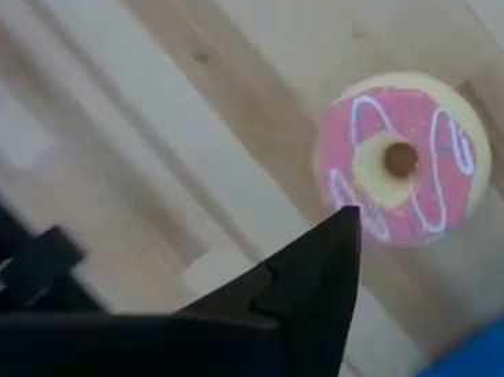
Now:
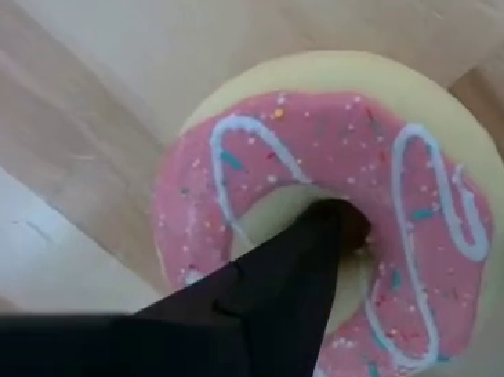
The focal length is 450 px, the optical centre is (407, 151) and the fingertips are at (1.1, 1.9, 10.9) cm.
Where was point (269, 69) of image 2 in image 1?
[379, 77]
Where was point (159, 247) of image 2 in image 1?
[317, 155]
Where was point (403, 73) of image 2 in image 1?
[438, 83]
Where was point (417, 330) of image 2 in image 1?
[436, 211]
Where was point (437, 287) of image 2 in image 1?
[447, 188]
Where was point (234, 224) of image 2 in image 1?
[356, 146]
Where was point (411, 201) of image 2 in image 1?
[438, 142]
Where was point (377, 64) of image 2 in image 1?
[427, 77]
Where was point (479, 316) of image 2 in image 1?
[463, 204]
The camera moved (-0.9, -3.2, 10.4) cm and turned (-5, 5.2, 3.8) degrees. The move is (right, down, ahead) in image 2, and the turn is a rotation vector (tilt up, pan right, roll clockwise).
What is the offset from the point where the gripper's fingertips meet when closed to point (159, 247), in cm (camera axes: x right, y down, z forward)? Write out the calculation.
Match in image 1: (317, 155)
Lens distortion: small
Without the rotation = (317, 155) rotated by (5, -5.2, -3.8) degrees = (273, 123)
Shift in y = 123 - 247 = -124 px
Pixels from centre = 123 - 151 = -28 px
Depth = (focal length · move down - pixels from centre · move ahead) / shift = (450 · (-3.2) - (-28) · 10.4) / (-124) = (-1440 - (-291.2)) / (-124) = -1148.8 / (-124) = 9.3 cm
Right of the camera = (x - centre x) · depth / focal length = (159 - 407) · 9.3 / 450 = -5.1 cm
Down from the camera = (y - centre y) · depth / focal length = (247 - 151) · 9.3 / 450 = 2.0 cm
From the fingertips = (right, down, depth) - fingertips = (-5.1, 2.0, 9.3) - (1.1, 1.9, 10.9) = (-6.2, 0.1, -1.6) cm
Would closing now pinch that exact spot? no
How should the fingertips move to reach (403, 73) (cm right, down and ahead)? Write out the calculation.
Match in image 1: (438, 83)
Lens distortion: small
Without the rotation = (438, 83) rotated by (5, -5.2, -3.8) degrees = (391, 42)
Shift in y = 42 - 73 = -31 px
Pixels from centre = 42 - 151 = -109 px
Depth = (focal length · move down - pixels from centre · move ahead) / shift = (450 · (-3.2) - (-109) · 10.4) / (-31) = (-1440 - (-1133.6)) / (-31) = -306.4 / (-31) = 9.9 cm
Right of the camera = (x - centre x) · depth / focal length = (403 - 407) · 9.9 / 450 = -0.1 cm
Down from the camera = (y - centre y) · depth / focal length = (73 - 151) · 9.9 / 450 = -1.7 cm
From the fingertips = (right, down, depth) - fingertips = (-0.1, -1.7, 9.9) - (1.1, 1.9, 10.9) = (-1.2, -3.6, -1.0) cm
Would closing now pinch that exact spot? no
